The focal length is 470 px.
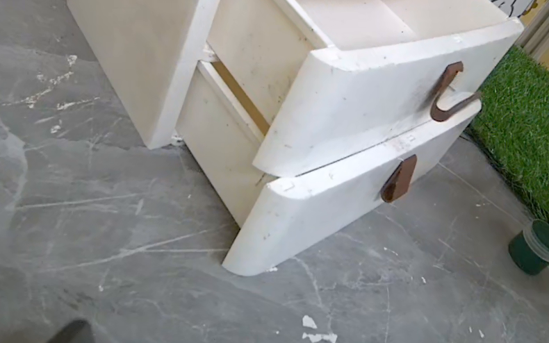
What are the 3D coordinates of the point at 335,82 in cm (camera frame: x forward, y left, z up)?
(21.5, -2.9, 4.0)

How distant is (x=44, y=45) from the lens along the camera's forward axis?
360mm

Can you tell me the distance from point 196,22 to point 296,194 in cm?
11.0

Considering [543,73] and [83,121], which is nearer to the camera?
[83,121]

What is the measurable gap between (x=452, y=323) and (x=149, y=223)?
0.733ft

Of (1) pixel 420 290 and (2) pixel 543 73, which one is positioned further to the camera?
(2) pixel 543 73

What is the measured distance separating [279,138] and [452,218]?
9.70 inches

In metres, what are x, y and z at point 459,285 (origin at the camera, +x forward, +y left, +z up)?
(0.376, -0.147, -0.082)

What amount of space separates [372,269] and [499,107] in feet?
1.112

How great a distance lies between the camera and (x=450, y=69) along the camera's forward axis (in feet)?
0.955

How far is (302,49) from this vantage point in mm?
234

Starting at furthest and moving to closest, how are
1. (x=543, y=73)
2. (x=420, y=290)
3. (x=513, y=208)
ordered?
1. (x=543, y=73)
2. (x=513, y=208)
3. (x=420, y=290)

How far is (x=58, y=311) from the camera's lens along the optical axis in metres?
0.259

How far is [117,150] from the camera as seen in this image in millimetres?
330

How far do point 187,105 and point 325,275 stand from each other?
145 mm

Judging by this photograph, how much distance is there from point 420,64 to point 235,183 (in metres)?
0.137

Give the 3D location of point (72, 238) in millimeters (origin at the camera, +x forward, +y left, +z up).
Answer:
(283, 111, -32)

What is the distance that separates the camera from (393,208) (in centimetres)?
40.0

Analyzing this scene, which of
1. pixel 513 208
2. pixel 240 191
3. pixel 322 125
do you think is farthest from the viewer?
pixel 513 208

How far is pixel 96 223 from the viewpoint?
293 millimetres

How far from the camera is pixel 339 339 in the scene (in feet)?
1.012

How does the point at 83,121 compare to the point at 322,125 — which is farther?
the point at 83,121

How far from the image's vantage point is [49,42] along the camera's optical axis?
14.39 inches
